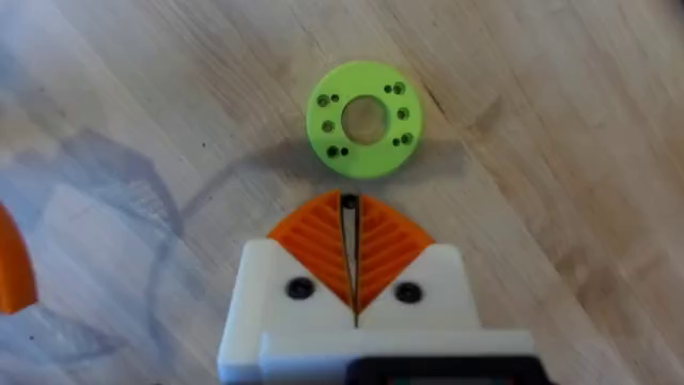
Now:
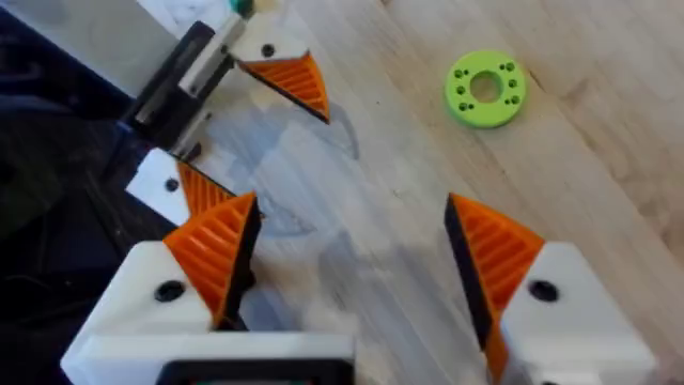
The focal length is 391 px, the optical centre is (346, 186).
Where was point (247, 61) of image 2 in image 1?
out of view
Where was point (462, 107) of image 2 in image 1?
[331, 152]
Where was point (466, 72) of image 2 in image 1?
[335, 97]
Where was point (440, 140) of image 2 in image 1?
[306, 197]
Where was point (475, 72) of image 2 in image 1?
[348, 97]
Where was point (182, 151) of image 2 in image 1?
out of view
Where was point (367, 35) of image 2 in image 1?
[172, 30]
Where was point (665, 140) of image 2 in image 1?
[589, 178]
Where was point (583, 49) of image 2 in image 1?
[497, 54]
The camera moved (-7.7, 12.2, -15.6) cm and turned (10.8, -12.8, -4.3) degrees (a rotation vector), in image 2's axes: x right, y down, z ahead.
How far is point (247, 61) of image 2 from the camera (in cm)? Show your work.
Same point in image 1: out of view, so can't triangulate
Depth: about 30.4 cm
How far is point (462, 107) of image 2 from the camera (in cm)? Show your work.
Same point in image 1: (331, 152)
Lens distortion: small
Corrected for the turn = (331, 152) rotated by (-10.8, 12.8, 4.3) degrees = (419, 229)
Disparity in y = 229 - 107 = 122 px
Pixels from centre = 229 - 186 = 43 px
Depth = (focal length * move down - pixels from centre * move ahead) / disparity = (391 * 12.2 - 43 * (-15.6)) / 122 = (4770.2 - (-670.8)) / 122 = 5441 / 122 = 44.6 cm
